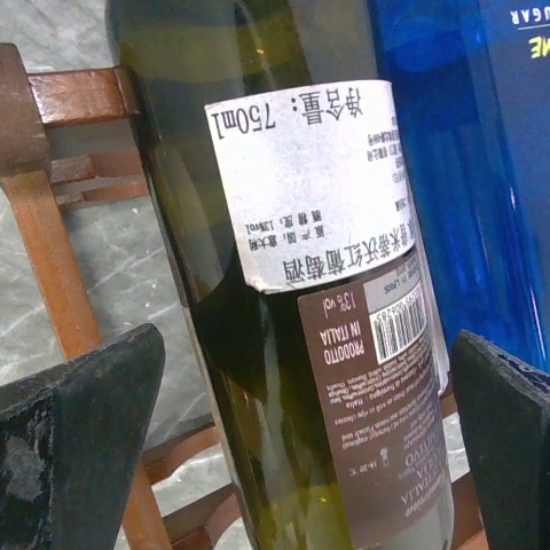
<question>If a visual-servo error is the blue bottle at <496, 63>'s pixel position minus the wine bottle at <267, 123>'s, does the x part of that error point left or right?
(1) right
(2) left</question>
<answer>1</answer>
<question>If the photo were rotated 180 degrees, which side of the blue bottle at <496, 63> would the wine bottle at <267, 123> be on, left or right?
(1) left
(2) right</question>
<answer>2</answer>
